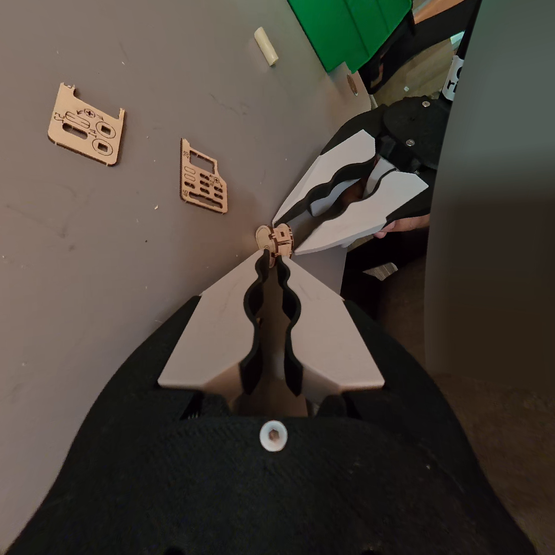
Work out how far the green box at (345, 27) is from the small wooden assembly at (275, 243). Give it in inches. -> ~12.0 inches
How far from the point at (258, 86) is the white peg at (266, 49) (inches)? -> My estimate is 1.7 inches.
Camera distance of the green box at (345, 27) (inches)? -> 10.6 inches or so.
Measure how much further back the small wooden assembly at (275, 243) is relative to the grey table at (150, 270). Give it in inches. -> Roughly 1.8 inches farther from the camera.
I want the one farther from the camera, the point at (353, 403) or the white peg at (266, 49). -> The more distant is the white peg at (266, 49).
in the picture how much farther away the point at (258, 86) is than the point at (20, 323)
Give it in inches. -> Something like 4.7 inches.
